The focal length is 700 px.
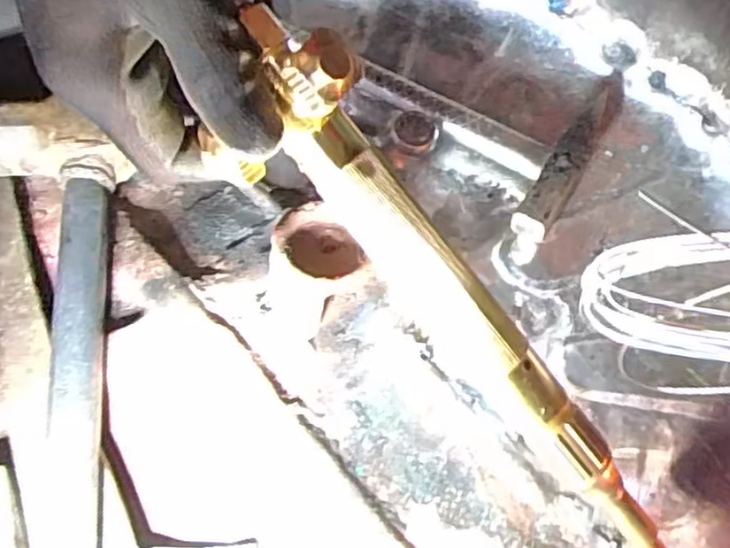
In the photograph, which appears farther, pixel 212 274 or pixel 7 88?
pixel 7 88

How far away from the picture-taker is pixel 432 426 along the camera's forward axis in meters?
0.380

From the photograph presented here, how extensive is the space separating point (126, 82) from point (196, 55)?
0.089 feet

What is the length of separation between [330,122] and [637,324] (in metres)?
0.145

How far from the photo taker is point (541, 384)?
273mm

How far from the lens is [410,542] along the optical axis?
1.191ft

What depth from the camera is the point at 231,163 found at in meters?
0.252

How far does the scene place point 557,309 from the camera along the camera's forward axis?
0.411 m

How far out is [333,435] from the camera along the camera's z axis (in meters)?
0.368

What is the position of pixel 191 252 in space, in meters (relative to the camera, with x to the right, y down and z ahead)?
(-0.104, -0.013, 0.417)

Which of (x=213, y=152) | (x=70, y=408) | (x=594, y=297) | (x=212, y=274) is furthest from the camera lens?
(x=212, y=274)

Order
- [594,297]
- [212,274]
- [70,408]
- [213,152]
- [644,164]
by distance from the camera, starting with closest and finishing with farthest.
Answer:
[213,152] → [594,297] → [70,408] → [212,274] → [644,164]

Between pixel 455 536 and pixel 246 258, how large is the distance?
190 millimetres

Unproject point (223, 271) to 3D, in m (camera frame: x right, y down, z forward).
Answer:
(-0.082, -0.002, 0.404)

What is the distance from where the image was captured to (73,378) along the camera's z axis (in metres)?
0.359

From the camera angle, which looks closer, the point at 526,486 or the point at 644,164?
the point at 526,486

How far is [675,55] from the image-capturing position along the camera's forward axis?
44.5cm

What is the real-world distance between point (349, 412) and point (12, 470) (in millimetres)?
174

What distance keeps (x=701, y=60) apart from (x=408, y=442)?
29.6 cm

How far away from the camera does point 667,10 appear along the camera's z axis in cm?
43.0

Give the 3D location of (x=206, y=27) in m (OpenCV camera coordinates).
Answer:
(-0.052, -0.080, 0.224)

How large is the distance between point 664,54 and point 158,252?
0.348 metres

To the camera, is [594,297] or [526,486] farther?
[526,486]
